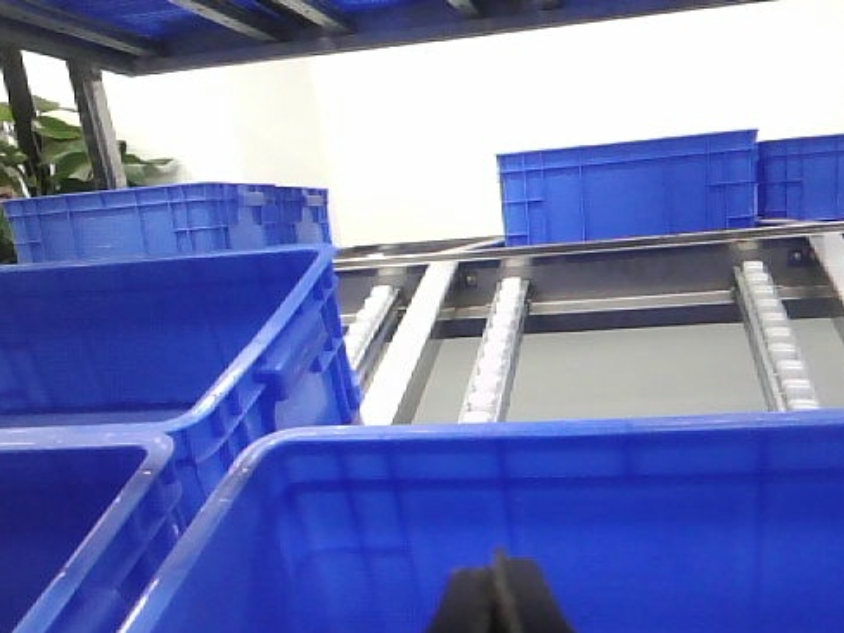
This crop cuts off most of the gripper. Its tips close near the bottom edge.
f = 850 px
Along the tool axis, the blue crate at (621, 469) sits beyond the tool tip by 32.3 centimeters.
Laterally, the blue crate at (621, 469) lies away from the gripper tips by 7.3 centimeters right.
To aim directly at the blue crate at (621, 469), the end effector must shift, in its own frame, down.
